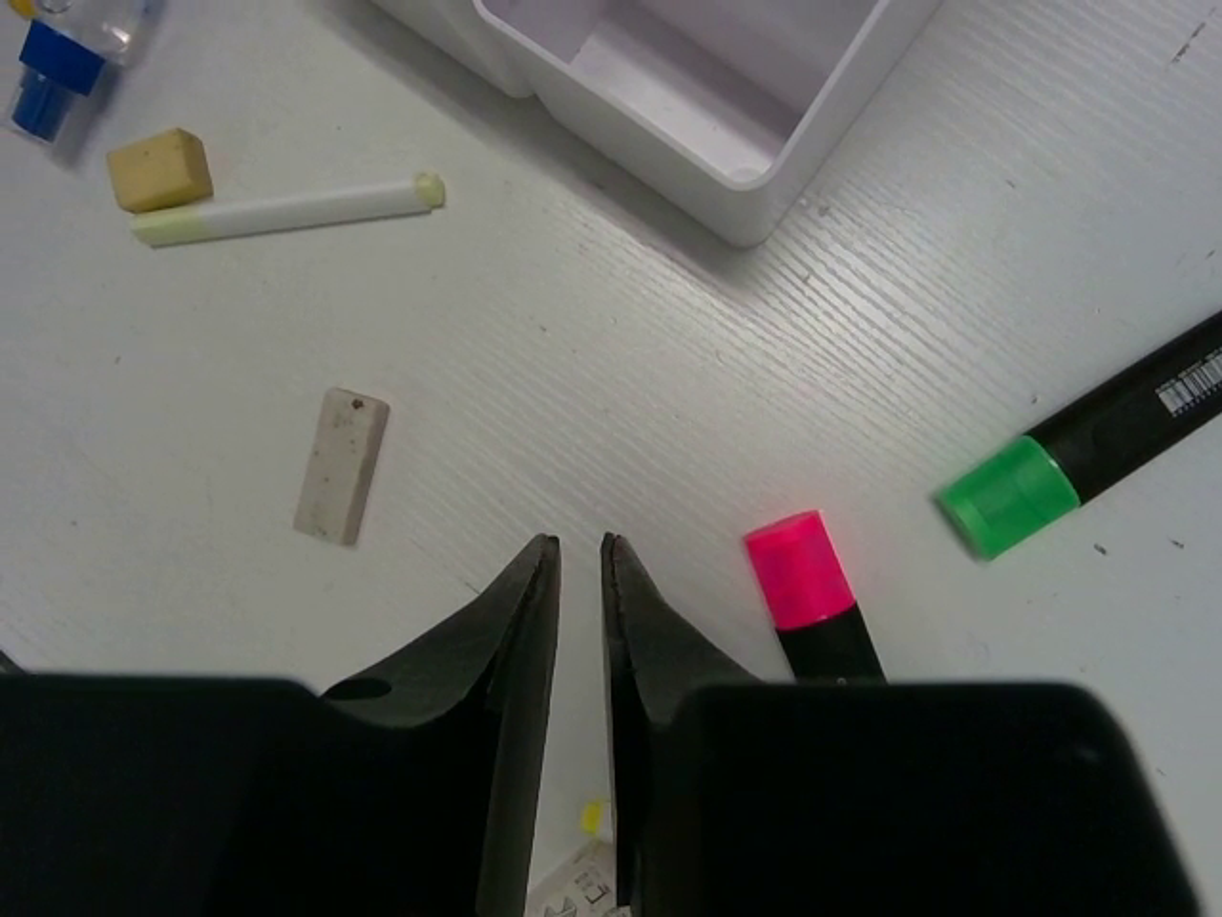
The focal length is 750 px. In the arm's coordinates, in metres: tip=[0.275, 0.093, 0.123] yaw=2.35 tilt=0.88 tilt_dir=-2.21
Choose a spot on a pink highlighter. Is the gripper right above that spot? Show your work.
Pink highlighter: at (816, 616)
Where the gripper would land: (650, 510)
Offset right in the image ≈ 0.055 m
Offset up in the image ≈ -0.031 m
Image right, in the arm's axes = (cos(yaw), sin(yaw)) = (cos(2.35), sin(2.35)) = (-0.703, 0.711)
Image up, in the arm's axes = (-sin(yaw), cos(yaw)) = (-0.711, -0.703)
Move = offset right · image right + offset up · image up = 0.055 · (-0.703, 0.711) + (-0.031) · (-0.711, -0.703) = (-0.017, 0.061) m
Target = tip + move = (0.275, 0.093) + (-0.017, 0.061) = (0.258, 0.154) m
Length of the move = √((-0.017)² + 0.061²) = 0.063 m
Lined up (within 0.02 m)? 0.063 ≥ 0.02, so no
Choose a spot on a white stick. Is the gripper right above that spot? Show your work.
White stick: at (401, 199)
Where the gripper would land: (650, 510)
Offset right in the image ≈ -0.091 m
Offset up in the image ≈ 0.110 m
Image right, in the arm's axes = (cos(yaw), sin(yaw)) = (cos(2.35), sin(2.35)) = (-0.703, 0.711)
Image up, in the arm's axes = (-sin(yaw), cos(yaw)) = (-0.711, -0.703)
Move = offset right · image right + offset up · image up = -0.091 · (-0.703, 0.711) + 0.110 · (-0.711, -0.703) = (-0.014, -0.142) m
Target = tip + move = (0.275, 0.093) + (-0.014, -0.142) = (0.261, -0.049) m
Length of the move = √((-0.014)² + (-0.142)²) = 0.143 m
Lined up (within 0.02 m)? 0.143 ≥ 0.02, so no
